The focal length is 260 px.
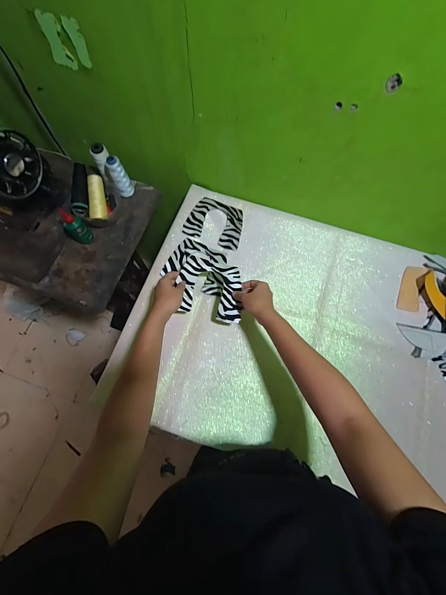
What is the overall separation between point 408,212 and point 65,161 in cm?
91.6

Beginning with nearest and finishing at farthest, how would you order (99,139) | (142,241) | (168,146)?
(168,146), (99,139), (142,241)

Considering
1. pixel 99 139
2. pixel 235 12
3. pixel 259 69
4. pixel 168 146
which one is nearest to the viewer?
pixel 235 12

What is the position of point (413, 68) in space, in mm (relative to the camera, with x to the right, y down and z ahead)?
(265, -319, 356)

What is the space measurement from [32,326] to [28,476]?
0.711 metres

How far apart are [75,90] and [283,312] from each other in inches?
28.05

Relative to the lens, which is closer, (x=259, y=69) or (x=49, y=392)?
(x=259, y=69)

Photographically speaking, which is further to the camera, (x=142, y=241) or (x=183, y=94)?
(x=142, y=241)

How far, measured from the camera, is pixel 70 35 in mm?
478

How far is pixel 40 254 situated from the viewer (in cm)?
64.4

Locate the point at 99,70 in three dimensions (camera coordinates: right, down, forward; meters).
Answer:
(-0.263, -0.483, 0.544)

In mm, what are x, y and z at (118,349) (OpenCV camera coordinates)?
(-238, 118, 580)

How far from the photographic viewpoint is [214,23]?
38.6 centimetres

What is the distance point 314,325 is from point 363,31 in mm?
501

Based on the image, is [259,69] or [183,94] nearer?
[259,69]

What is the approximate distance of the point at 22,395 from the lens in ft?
4.143

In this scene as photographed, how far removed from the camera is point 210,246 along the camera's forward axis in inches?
26.34

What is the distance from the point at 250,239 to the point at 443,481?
25.96 inches

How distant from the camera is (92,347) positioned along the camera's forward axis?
1.334 m

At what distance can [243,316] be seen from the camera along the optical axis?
60.6cm

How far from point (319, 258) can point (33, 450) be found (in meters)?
1.535

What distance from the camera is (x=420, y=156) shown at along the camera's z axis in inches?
18.66

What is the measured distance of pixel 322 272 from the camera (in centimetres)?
64.9
